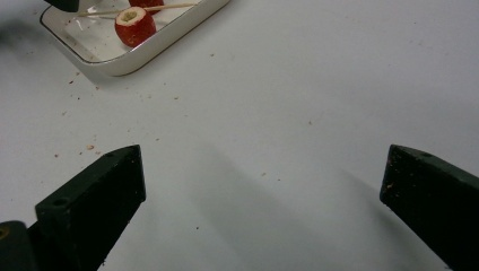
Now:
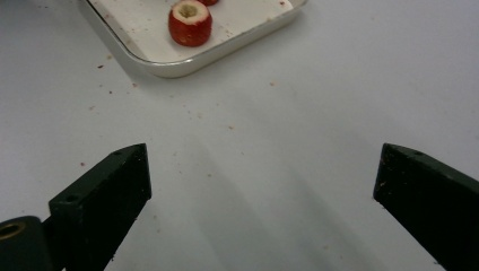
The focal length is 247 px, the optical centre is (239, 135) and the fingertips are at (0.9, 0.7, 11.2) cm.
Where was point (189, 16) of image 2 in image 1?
[130, 19]
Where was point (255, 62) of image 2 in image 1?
[198, 42]
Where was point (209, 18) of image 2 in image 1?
[147, 16]
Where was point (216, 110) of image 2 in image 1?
[163, 88]
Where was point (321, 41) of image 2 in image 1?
[257, 8]
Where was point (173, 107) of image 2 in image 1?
[128, 96]
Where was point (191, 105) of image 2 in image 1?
[142, 90]
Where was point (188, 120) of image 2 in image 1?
[140, 102]
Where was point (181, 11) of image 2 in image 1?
[123, 18]
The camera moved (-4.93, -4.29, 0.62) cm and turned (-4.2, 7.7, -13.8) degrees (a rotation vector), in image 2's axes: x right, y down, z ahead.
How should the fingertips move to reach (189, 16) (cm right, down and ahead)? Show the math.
In image 1: (130, 19)
Lens distortion: small
Without the rotation = (130, 19) rotated by (4.2, -7.7, 13.8) degrees = (120, -42)
Parallax in x = 120 - 189 = -69 px
Pixels from centre = 120 - 239 = -119 px
Depth = (focal length × move right - pixels from centre × move ahead) / parallax = (247 × (-4.93) - (-119) × 0.62) / (-69) = (-1217.71 - (-73.78)) / (-69) = -1143.93 / (-69) = 16.6 cm
Right of the camera = (x - centre x) × depth / focal length = (189 - 239) × 16.6 / 247 = -3.4 cm
Down from the camera = (y - centre y) × depth / focal length = (16 - 135) × 16.6 / 247 = -8.0 cm
From the fingertips = (right, down, depth) - fingertips = (-3.4, -8.0, 16.6) - (0.9, 0.7, 11.2) = (-4.3, -8.7, 5.4) cm
Would the fingertips close on that exact spot? no
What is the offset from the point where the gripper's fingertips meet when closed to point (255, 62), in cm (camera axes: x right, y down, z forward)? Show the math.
In image 1: (198, 42)
Lens distortion: small
Without the rotation = (198, 42) rotated by (4.2, -7.7, 13.8) degrees = (189, 6)
Parallax in x = 189 - 255 = -66 px
Pixels from centre = 189 - 239 = -50 px
Depth = (focal length × move right - pixels from centre × move ahead) / parallax = (247 × (-4.93) - (-50) × 0.62) / (-66) = (-1217.71 - (-31)) / (-66) = -1186.71 / (-66) = 18.0 cm
Right of the camera = (x - centre x) × depth / focal length = (255 - 239) × 18.0 / 247 = 1.2 cm
Down from the camera = (y - centre y) × depth / focal length = (62 - 135) × 18.0 / 247 = -5.3 cm
From the fingertips = (right, down, depth) - fingertips = (1.2, -5.3, 18.0) - (0.9, 0.7, 11.2) = (0.3, -6.0, 6.8) cm
Would the fingertips close on that exact spot? no
